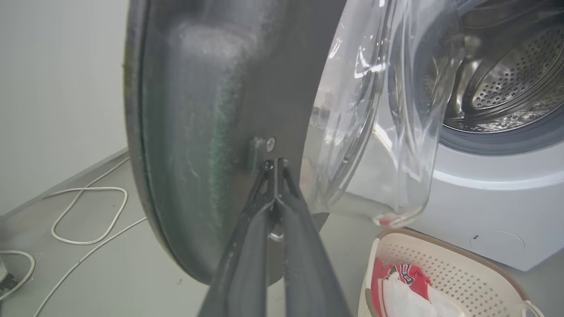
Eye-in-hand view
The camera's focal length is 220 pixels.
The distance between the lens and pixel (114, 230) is 0.677 meters.
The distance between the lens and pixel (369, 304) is 0.384 meters.
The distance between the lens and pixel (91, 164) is 0.849 meters.
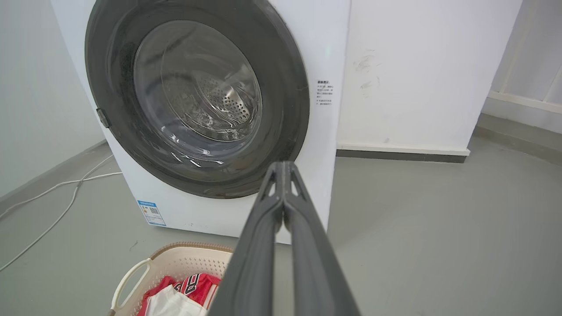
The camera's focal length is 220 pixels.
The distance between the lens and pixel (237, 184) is 0.529 meters.
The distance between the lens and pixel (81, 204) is 0.924 meters.
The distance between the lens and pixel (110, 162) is 1.221 meters.
